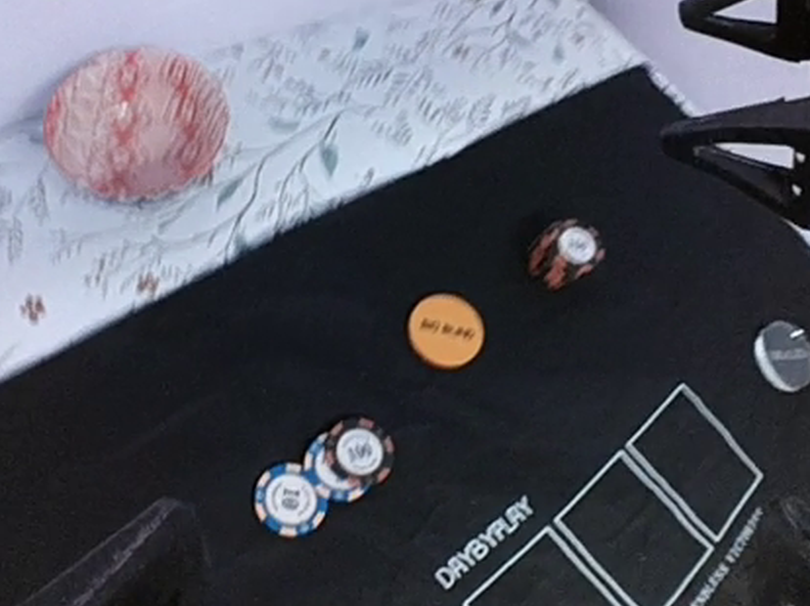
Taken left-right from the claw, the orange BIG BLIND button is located 0.02 meters left.
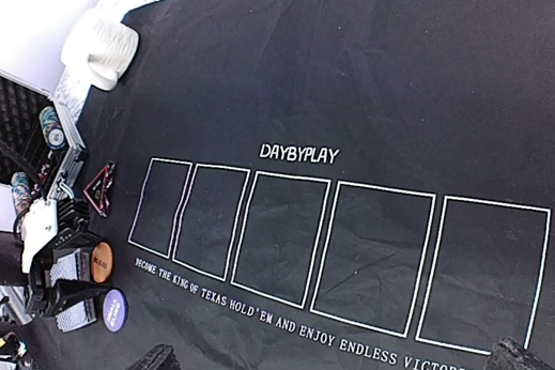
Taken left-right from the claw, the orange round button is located 0.26 meters left.
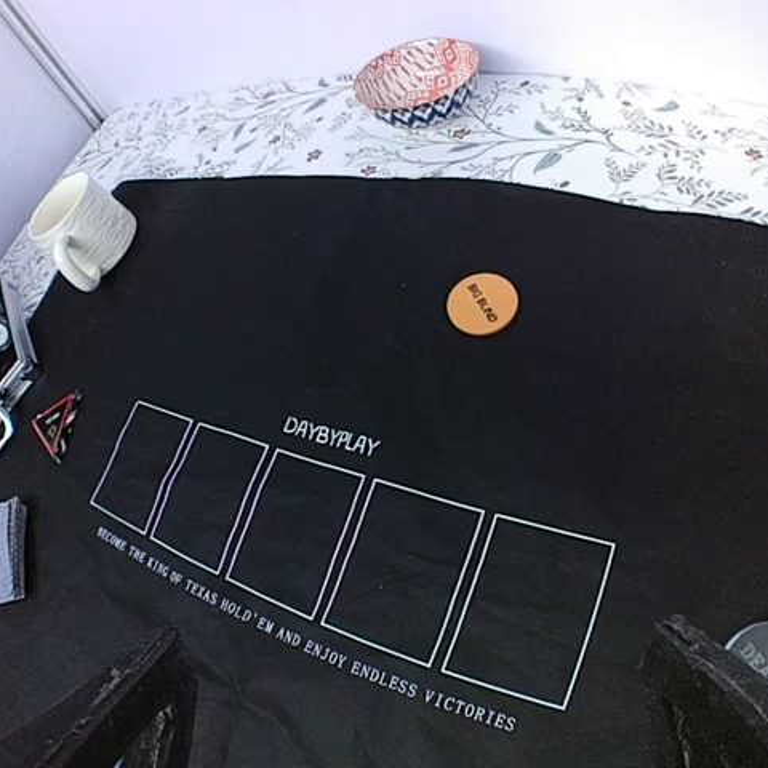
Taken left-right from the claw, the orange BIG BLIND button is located 0.05 meters right.
